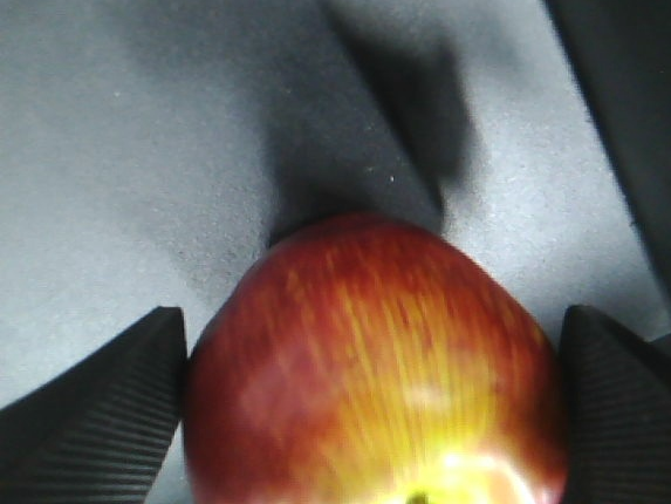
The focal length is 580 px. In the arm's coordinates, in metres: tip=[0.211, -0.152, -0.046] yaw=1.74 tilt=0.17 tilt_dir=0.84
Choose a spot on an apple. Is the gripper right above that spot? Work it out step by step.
Apple: at (368, 369)
Where the gripper would land: (375, 353)
Error right in the picture ≈ -0.003 m
Error up in the picture ≈ 0.016 m, ignoring height (the point only appears below the landing spot because of the viewpoint)
Picture right, in the arm's axes = (cos(yaw), sin(yaw)) = (cos(1.74), sin(1.74)) = (-0.168, 0.986)
Picture up, in the arm's axes = (-sin(yaw), cos(yaw)) = (-0.986, -0.168)
Move = error right × picture right + error up × picture up = -0.003 × (-0.168, 0.986) + 0.016 × (-0.986, -0.168) = (-0.015, -0.006) m
Target = tip + move = (0.211, -0.152) + (-0.015, -0.006) = (0.196, -0.158) m
Length of the move = √((-0.015)² + (-0.006)²) = 0.016 m
Lined up (within 0.02 m)? 0.016 < 0.02, so yes
